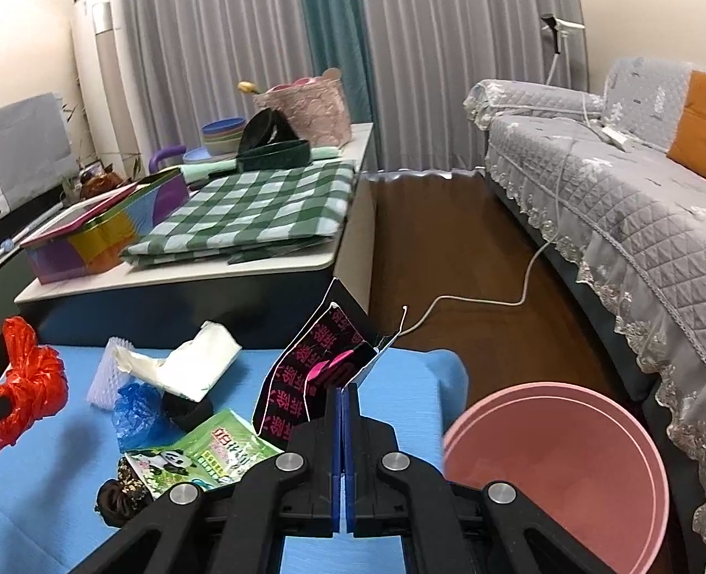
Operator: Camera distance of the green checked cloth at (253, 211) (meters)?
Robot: 0.392m.
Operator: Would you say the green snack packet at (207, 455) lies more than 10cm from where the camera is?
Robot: Yep.
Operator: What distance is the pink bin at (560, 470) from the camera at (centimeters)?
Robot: 32.0cm.
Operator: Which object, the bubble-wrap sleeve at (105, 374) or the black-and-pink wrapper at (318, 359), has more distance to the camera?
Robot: The bubble-wrap sleeve.
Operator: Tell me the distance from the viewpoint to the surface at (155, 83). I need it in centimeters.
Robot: 169.8cm.
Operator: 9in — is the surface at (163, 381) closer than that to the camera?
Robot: Nope.
